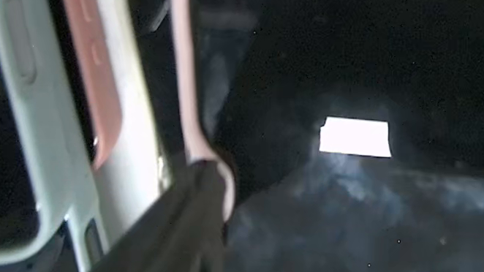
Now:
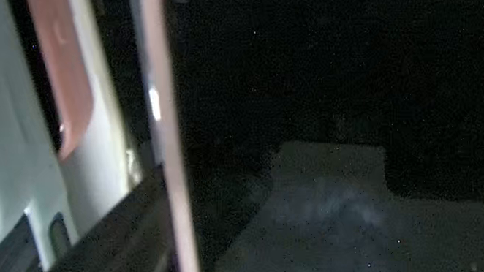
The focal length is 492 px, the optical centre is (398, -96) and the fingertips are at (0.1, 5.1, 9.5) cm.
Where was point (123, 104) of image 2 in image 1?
[157, 116]
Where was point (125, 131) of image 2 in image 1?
[157, 141]
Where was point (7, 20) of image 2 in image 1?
[54, 44]
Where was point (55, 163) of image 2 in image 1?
[90, 173]
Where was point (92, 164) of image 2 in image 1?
[119, 176]
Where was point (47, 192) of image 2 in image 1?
[83, 200]
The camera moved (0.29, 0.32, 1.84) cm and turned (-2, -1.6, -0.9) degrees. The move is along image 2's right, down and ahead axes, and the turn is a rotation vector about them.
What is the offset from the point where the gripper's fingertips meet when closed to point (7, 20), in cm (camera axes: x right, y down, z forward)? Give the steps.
In image 1: (54, 44)
Lens distortion: small
Corrected for the turn = (54, 44) rotated by (2, 1.6, 0.9) degrees = (75, 18)
Parallax in x = 75 - 7 = 68 px
Pixels from centre = 75 - 398 = -323 px
Depth = (focal length * move right - pixels from centre * move ahead) / parallax = (492 * 0.29 - (-323) * 1.84) / 68 = (142.68 - (-594.32)) / 68 = 737 / 68 = 10.8 cm
Right of the camera = (x - centre x) * depth / focal length = (7 - 398) * 10.8 / 492 = -8.6 cm
Down from the camera = (y - centre y) * depth / focal length = (20 - (-96)) * 10.8 / 492 = 2.5 cm
Offset = (right, down, depth) - fingertips = (-8.6, 2.5, 10.8) - (0.1, 5.1, 9.5) = (-8.7, -2.6, 1.3) cm
Between the fingers? no
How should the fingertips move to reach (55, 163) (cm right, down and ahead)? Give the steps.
In image 1: (90, 173)
Lens distortion: small
Corrected for the turn = (90, 173) rotated by (2, 1.6, 0.9) degrees = (110, 142)
Parallax in x = 110 - 55 = 55 px
Pixels from centre = 110 - 398 = -288 px
Depth = (focal length * move right - pixels from centre * move ahead) / parallax = (492 * 0.29 - (-288) * 1.84) / 55 = (142.68 - (-529.92)) / 55 = 672.6 / 55 = 12.2 cm
Right of the camera: about -8.5 cm
Down from the camera: about 6.0 cm
Offset = (right, down, depth) - fingertips = (-8.5, 6.0, 12.2) - (0.1, 5.1, 9.5) = (-8.6, 0.9, 2.7) cm
Between the fingers? no
